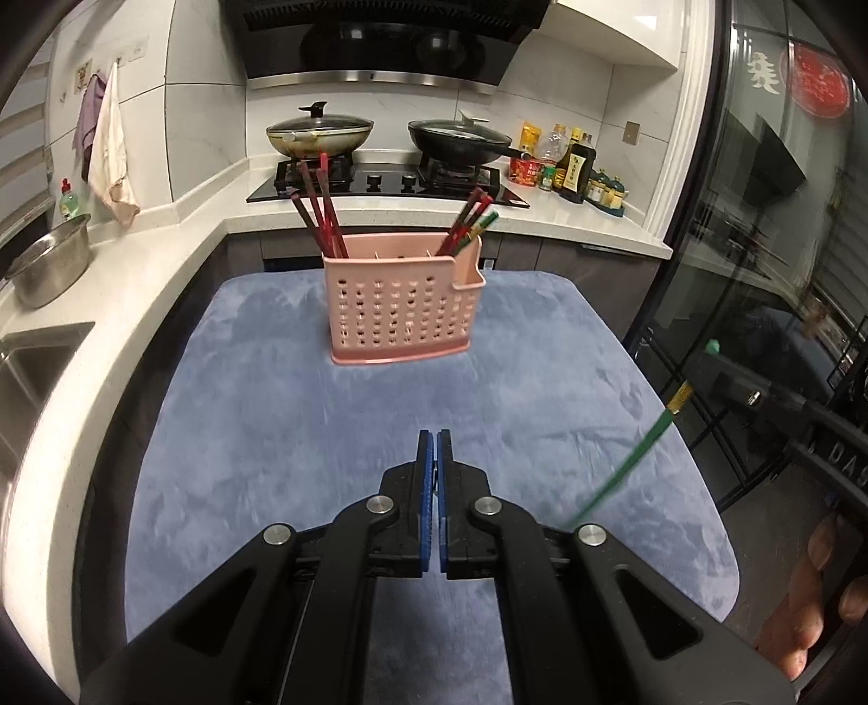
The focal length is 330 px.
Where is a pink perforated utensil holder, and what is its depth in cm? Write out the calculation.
Pixel: (399, 302)
Opposite edges: (328, 301), (480, 292)
Apparent span = sqrt((480 - 328)^2 + (301 - 292)^2) = 152 px
Real span ≈ 17.9 cm
Depth = focal length * real span / apparent span = 330 * 17.9 / 152 = 38.9 cm
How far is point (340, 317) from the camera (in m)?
0.36
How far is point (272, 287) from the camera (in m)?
0.51
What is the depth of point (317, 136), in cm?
68.6
